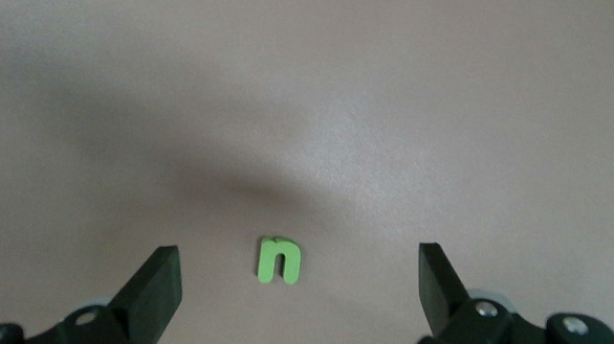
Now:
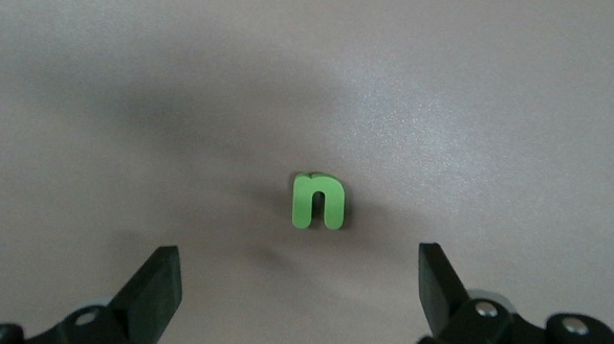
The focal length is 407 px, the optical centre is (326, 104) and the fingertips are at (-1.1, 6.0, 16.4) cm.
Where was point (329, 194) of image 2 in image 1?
[289, 256]
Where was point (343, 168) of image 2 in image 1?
[302, 231]
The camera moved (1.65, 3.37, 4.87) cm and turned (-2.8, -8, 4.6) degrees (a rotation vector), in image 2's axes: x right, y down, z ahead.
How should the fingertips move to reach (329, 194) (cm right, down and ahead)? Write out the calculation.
In image 1: (289, 256)
Lens distortion: small
With the camera's turn undone = (289, 256) rotated by (2.8, 8, -4.6) degrees = (357, 234)
Parallax in y = 234 - 194 = 40 px
Pixels from centre = 234 - 104 = 130 px
Depth = (focal length · move down - pixels from centre · move ahead) / parallax = (407 · 3.37 - 130 · 4.87) / 40 = (1371.59 - 633.1) / 40 = 738.49 / 40 = 18.5 cm
Right of the camera = (x - centre x) · depth / focal length = (329 - 326) · 18.5 / 407 = 0.1 cm
Down from the camera = (y - centre y) · depth / focal length = (194 - 104) · 18.5 / 407 = 4.1 cm
Offset = (right, down, depth) - fingertips = (0.1, 4.1, 18.5) - (-1.1, 6.0, 16.4) = (1.2, -1.9, 2.1) cm
Between the fingers? no
